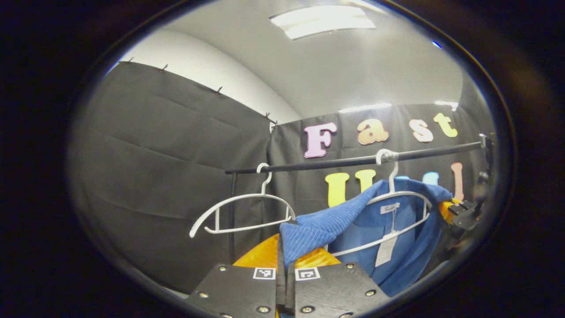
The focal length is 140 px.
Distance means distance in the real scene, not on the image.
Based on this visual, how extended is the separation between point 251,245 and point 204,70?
2.105 meters

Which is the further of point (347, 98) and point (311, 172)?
point (347, 98)

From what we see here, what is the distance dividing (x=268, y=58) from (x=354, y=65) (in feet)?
4.192

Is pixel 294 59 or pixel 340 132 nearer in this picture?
pixel 340 132

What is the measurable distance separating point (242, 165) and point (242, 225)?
528mm

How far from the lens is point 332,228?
116 mm

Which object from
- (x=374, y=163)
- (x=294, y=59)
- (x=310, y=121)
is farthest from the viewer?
(x=294, y=59)

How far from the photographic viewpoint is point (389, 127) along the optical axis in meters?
0.803

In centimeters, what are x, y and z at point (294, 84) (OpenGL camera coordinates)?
(21.2, 150.9, -212.3)

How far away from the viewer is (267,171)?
15.30 inches

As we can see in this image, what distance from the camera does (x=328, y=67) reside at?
5.278 ft

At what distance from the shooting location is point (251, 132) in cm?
124.1

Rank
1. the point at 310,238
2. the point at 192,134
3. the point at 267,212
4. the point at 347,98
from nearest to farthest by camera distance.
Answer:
the point at 310,238 → the point at 192,134 → the point at 267,212 → the point at 347,98

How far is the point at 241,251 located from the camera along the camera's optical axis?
0.827m

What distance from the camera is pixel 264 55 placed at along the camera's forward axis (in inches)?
60.46

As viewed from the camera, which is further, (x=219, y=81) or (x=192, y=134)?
(x=219, y=81)

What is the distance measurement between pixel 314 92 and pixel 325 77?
0.457 meters

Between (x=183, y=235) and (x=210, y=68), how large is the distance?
6.410 ft

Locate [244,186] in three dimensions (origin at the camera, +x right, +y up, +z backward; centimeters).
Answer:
(-29.1, -22.2, -103.4)

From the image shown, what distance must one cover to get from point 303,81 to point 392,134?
1.861 metres

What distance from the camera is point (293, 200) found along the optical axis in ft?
3.149

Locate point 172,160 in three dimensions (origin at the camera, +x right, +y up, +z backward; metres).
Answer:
(-0.671, 0.000, -0.675)

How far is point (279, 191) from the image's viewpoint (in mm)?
1046
